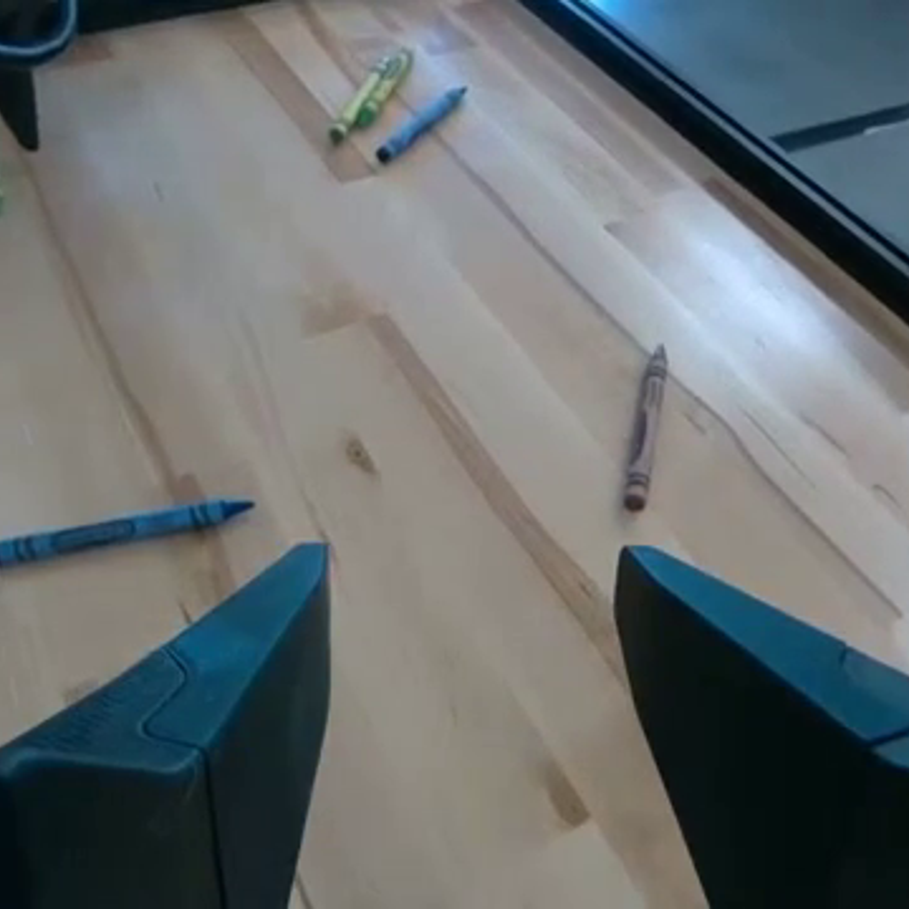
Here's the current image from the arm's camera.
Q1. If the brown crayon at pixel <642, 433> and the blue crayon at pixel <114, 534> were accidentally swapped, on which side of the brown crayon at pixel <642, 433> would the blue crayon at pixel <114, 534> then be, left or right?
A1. Right

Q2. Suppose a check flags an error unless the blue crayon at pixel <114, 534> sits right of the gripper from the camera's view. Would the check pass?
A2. No

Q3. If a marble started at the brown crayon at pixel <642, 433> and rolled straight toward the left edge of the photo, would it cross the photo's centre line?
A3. Yes

